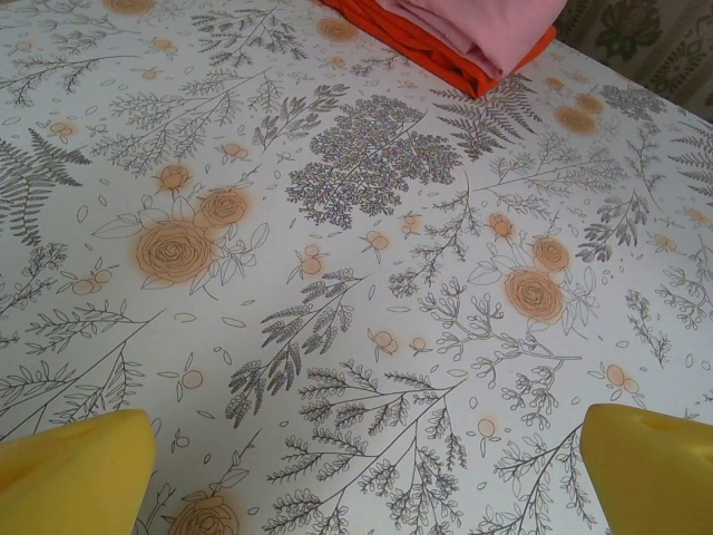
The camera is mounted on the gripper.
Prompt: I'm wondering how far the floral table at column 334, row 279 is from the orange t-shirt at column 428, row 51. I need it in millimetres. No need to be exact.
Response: From the orange t-shirt at column 428, row 51 to the floral table at column 334, row 279 it is 261 millimetres.

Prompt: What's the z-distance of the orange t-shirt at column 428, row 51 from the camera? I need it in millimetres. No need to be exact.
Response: The z-distance from the camera to the orange t-shirt at column 428, row 51 is 396 millimetres.

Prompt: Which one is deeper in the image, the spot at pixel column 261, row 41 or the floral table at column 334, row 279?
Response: For the floral table at column 334, row 279 versus the spot at pixel column 261, row 41, the deeper object is the spot at pixel column 261, row 41.

